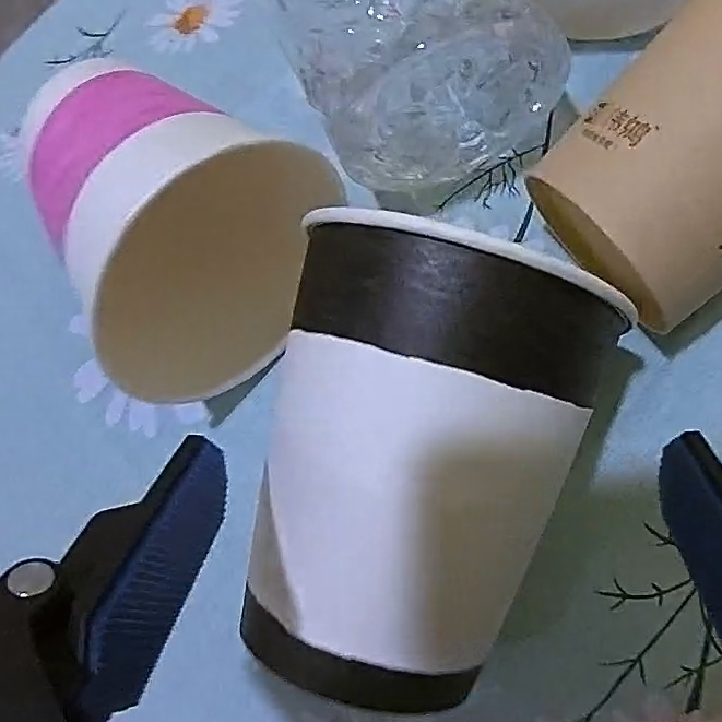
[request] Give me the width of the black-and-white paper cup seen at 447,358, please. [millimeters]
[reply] 56 millimeters or so.
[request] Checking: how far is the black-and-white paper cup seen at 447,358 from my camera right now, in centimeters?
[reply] It's about 11.3 centimeters away.
